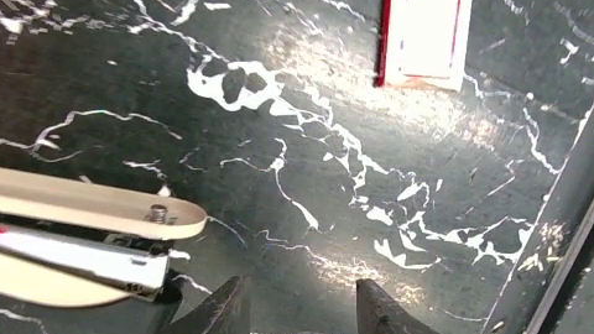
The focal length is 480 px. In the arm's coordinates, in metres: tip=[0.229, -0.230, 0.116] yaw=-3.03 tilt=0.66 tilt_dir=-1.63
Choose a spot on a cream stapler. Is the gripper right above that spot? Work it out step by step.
Cream stapler: pixel (48, 230)
Spot straight below the gripper: (278, 222)
Offset right in the picture ≈ -0.102 m
Offset up in the picture ≈ 0.004 m
Picture right, in the arm's axes = (cos(yaw), sin(yaw)) = (cos(-3.03), sin(-3.03)) = (-0.994, -0.111)
Picture up, in the arm's axes = (-sin(yaw), cos(yaw)) = (0.111, -0.994)
Move = offset right * picture right + offset up * picture up = -0.102 * (-0.994, -0.111) + 0.004 * (0.111, -0.994) = (0.102, 0.007) m
New position = tip + move = (0.229, -0.230) + (0.102, 0.007) = (0.331, -0.223) m
Length of the move = sqrt(0.102^2 + 0.007^2) = 0.102 m
Lined up (within 0.02 m)? 0.102 >= 0.02, so no
